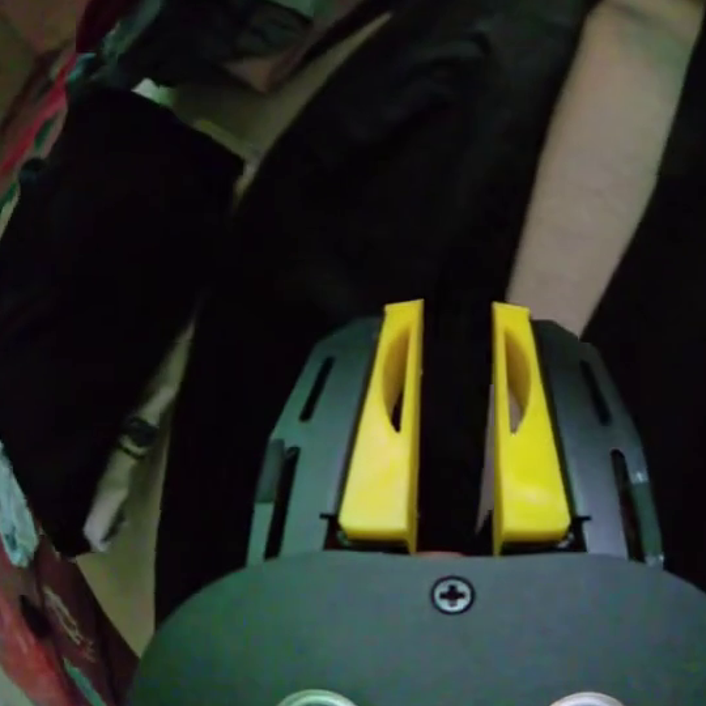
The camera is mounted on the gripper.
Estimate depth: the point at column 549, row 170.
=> Its depth is about 26 centimeters.
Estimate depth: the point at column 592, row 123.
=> Its depth is about 24 centimeters.
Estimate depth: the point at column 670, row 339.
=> Its depth is about 22 centimeters.
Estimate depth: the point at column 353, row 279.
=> Its depth is about 31 centimeters.
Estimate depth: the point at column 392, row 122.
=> Its depth is about 30 centimeters.
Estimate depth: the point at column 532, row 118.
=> Its depth is about 26 centimeters.
